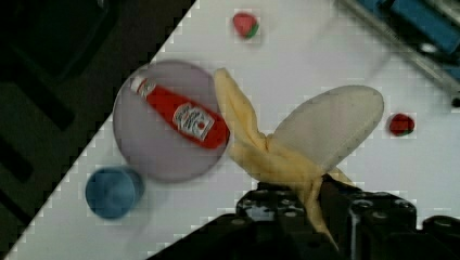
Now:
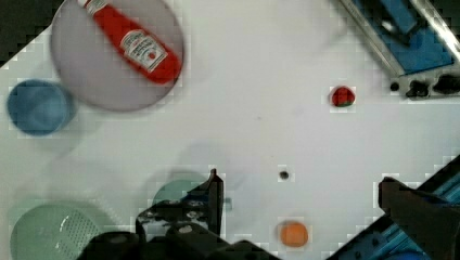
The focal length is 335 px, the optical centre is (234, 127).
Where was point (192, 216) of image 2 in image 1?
on the gripper
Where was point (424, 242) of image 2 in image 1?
on the gripper
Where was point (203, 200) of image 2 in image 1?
on the gripper
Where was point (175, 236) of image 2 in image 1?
on the gripper
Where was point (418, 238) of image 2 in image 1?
on the gripper
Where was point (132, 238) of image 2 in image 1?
on the gripper
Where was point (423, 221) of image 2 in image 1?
on the gripper
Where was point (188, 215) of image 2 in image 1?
on the gripper
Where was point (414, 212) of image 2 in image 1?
on the gripper
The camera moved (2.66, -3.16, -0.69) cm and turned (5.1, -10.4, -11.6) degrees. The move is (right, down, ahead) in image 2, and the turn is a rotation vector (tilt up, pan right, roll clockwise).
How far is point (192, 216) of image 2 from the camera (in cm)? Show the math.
Same point in image 1: it moves with the camera, so can't triangulate
Depth: about 11.4 cm
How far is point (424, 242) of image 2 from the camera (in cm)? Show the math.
Same point in image 1: it moves with the camera, so can't triangulate
Depth: about 13.1 cm
